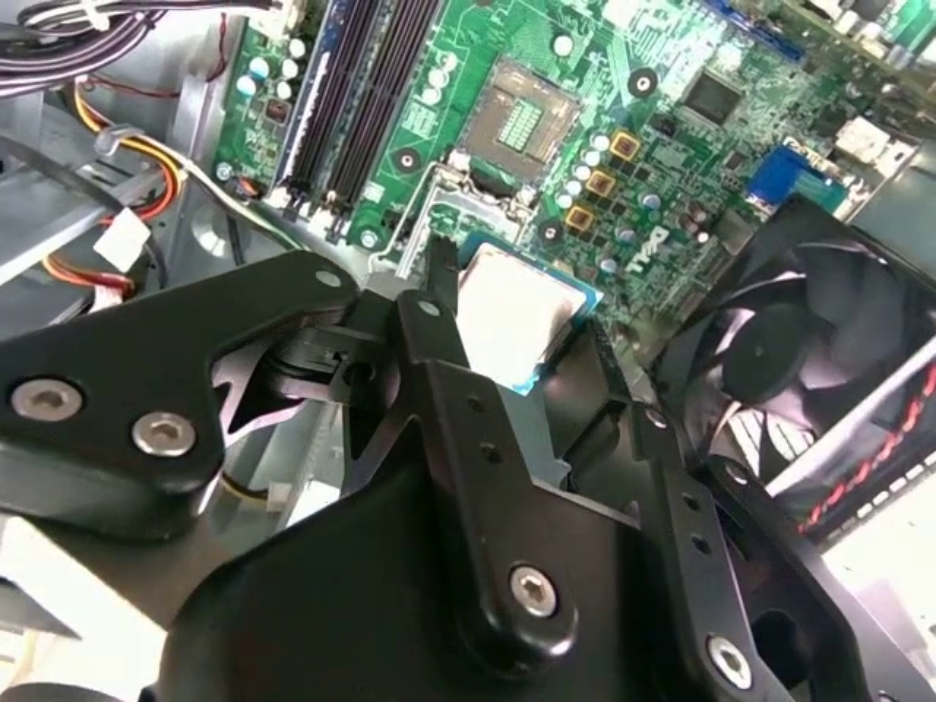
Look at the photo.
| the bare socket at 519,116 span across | 4.0 cm. |
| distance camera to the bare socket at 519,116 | 24.8 cm. |
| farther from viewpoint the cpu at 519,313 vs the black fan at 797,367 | The black fan. |
